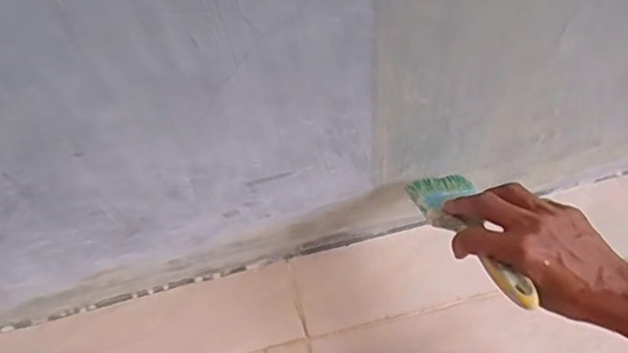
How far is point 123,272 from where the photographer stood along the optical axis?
0.622 metres

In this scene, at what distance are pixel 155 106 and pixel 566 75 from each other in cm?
36.2

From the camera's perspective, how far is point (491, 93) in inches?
20.16

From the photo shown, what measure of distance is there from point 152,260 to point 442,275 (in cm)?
32.2

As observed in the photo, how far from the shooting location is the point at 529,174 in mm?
661

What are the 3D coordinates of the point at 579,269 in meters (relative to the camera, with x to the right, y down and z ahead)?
(0.199, 0.070, 0.427)

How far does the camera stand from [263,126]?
0.476 meters

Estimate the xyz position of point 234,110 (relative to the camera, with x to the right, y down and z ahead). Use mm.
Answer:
(-63, -52, 453)

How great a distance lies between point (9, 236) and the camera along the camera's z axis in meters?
0.516

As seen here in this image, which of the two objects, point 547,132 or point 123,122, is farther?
point 547,132

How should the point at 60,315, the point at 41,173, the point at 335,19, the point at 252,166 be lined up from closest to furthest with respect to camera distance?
1. the point at 335,19
2. the point at 41,173
3. the point at 252,166
4. the point at 60,315

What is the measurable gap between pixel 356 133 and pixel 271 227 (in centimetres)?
16.6

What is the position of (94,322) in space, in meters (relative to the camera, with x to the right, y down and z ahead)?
(-0.250, 0.166, 0.649)

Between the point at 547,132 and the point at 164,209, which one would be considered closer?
the point at 164,209

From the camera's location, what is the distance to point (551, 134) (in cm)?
61.0

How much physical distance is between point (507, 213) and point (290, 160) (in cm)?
19.6

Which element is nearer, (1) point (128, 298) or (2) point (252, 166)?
(2) point (252, 166)

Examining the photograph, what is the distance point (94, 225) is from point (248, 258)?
190mm

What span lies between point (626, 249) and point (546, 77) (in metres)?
0.303

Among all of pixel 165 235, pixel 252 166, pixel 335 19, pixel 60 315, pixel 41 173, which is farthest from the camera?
pixel 60 315

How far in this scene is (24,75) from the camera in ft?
1.224

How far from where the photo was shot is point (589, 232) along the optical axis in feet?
1.471

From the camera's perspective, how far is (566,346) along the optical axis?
1.914ft
